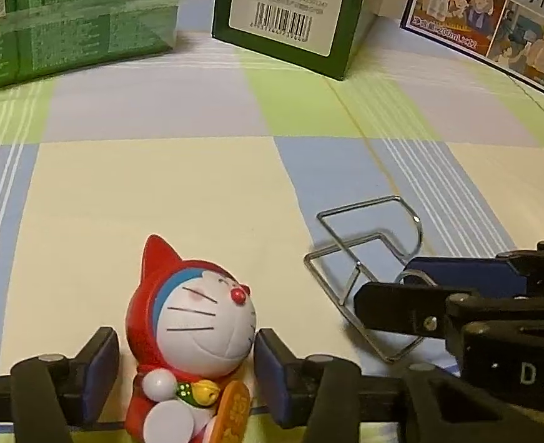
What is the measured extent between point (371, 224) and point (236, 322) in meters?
0.141

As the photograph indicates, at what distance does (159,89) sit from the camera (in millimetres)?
317

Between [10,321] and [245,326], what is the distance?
0.332 ft

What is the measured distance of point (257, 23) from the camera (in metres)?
0.378

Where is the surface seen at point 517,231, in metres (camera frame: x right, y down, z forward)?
(0.171, 0.006, 0.291)

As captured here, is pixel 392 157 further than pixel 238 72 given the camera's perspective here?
No

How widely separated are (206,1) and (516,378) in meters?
0.487

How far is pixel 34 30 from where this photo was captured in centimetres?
26.6

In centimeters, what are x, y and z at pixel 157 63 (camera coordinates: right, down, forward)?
(-8.8, -12.5, 34.6)

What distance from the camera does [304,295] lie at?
21.4 centimetres

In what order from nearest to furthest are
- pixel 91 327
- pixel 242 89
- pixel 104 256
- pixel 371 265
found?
pixel 91 327, pixel 104 256, pixel 371 265, pixel 242 89

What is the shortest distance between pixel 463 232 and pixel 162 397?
0.710 feet

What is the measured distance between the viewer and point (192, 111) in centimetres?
30.4

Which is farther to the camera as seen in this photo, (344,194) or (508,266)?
(344,194)

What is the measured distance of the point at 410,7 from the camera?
1.755 feet

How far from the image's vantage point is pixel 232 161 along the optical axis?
0.897 feet

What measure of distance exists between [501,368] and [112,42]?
0.323m

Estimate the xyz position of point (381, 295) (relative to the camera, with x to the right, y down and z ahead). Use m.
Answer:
(0.041, 0.027, 0.170)

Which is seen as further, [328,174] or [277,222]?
[328,174]

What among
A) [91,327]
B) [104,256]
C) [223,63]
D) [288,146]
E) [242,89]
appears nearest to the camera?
[91,327]

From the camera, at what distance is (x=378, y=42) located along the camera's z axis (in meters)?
0.489

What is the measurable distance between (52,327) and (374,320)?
0.419 feet

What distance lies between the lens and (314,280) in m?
0.222
